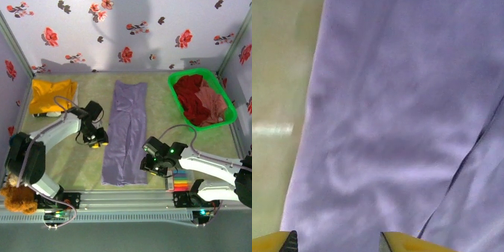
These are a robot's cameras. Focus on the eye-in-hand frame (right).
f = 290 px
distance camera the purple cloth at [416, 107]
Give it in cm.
Depth: 16.7 centimeters.
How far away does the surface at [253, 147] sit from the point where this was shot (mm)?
Estimated at 135 millimeters.
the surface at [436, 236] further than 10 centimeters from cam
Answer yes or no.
Yes.
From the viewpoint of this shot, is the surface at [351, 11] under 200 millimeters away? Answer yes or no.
Yes.
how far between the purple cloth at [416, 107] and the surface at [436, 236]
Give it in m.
The distance is about 0.115 meters.
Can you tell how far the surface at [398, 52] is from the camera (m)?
Roughly 0.146 meters from the viewpoint.
